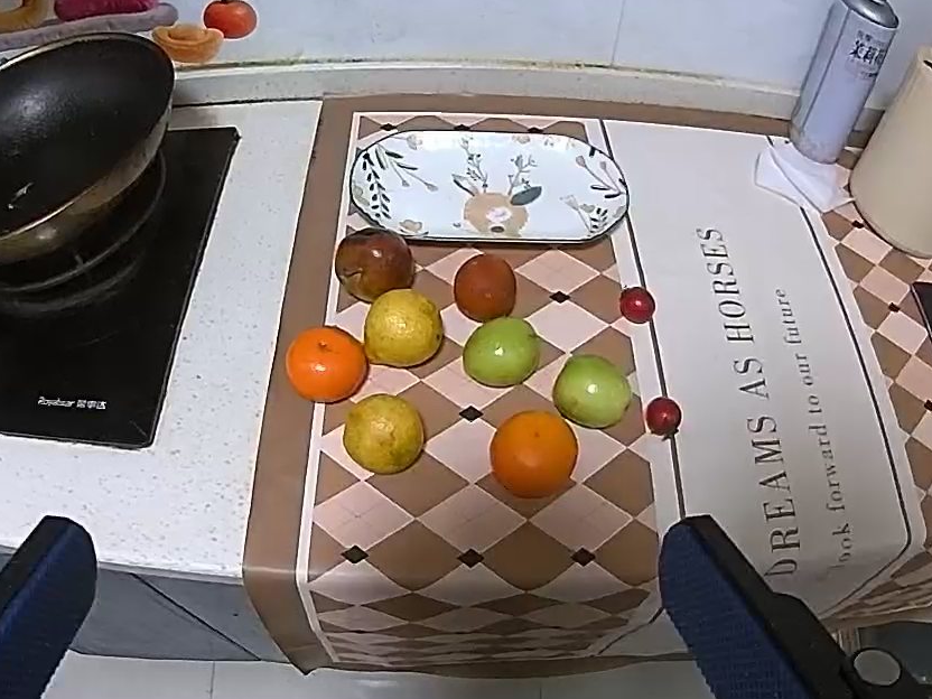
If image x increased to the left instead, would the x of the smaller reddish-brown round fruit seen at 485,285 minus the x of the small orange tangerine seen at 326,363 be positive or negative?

negative

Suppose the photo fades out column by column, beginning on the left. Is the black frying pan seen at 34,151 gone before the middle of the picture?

yes

